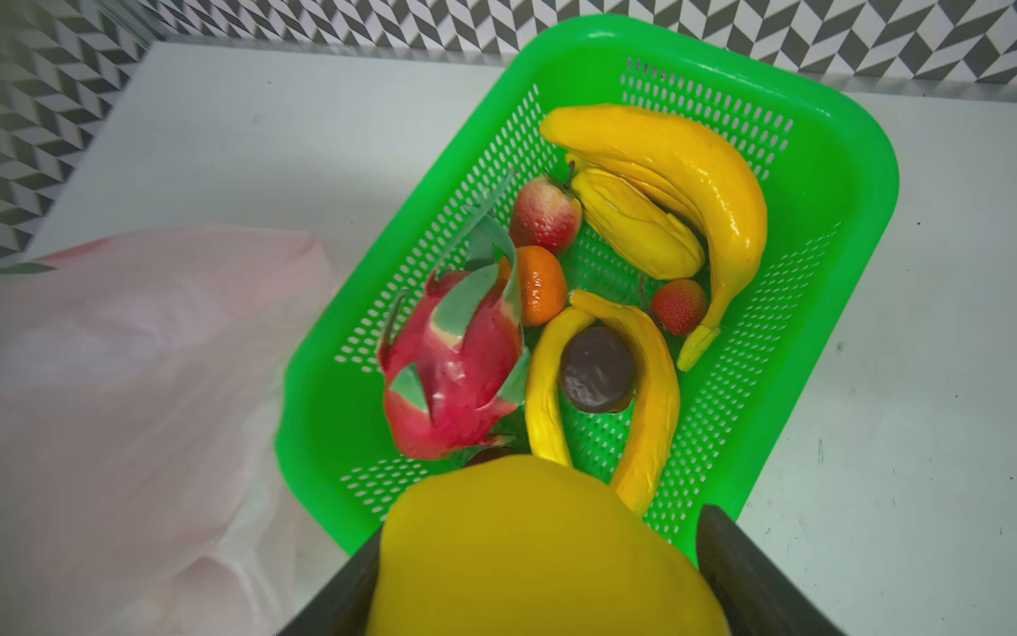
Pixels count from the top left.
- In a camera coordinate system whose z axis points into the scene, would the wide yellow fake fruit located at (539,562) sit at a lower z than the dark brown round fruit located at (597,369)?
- yes
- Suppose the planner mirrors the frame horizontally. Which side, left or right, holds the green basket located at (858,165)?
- left
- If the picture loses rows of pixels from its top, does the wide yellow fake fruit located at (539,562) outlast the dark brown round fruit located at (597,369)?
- yes
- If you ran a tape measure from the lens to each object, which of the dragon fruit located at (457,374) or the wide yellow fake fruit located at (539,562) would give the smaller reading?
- the wide yellow fake fruit
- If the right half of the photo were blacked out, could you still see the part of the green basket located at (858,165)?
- no
